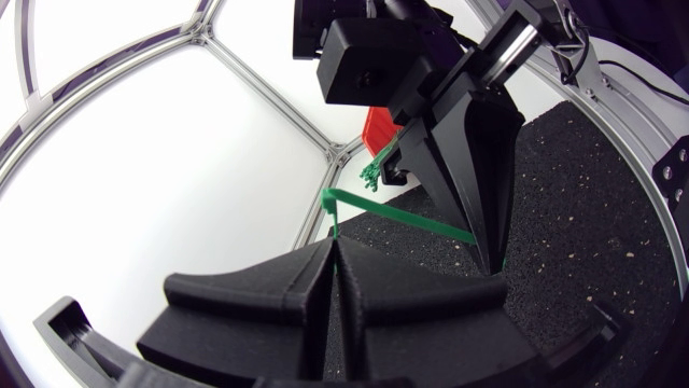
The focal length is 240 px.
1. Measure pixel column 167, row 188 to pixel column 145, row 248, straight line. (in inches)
6.2in.
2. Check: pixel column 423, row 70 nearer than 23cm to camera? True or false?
True.
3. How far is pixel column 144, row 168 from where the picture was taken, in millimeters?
459mm.
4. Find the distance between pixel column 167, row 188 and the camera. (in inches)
19.1in.
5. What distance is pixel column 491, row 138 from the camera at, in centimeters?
11.5cm.
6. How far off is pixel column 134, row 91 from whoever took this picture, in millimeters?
492mm.
